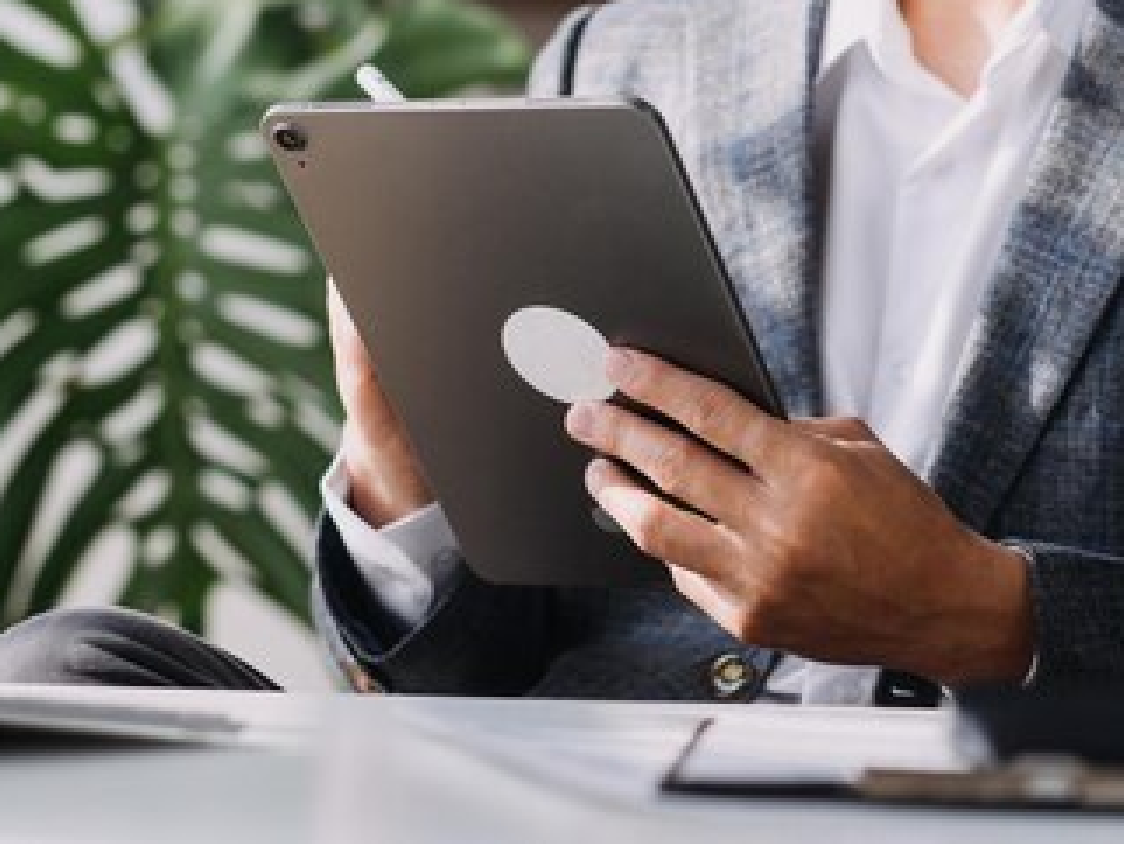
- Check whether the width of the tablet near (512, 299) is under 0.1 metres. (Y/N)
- N
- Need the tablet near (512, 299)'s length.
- 0.24 metres
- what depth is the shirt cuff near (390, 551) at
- 2.35 metres
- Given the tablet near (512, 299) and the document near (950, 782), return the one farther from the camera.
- The tablet
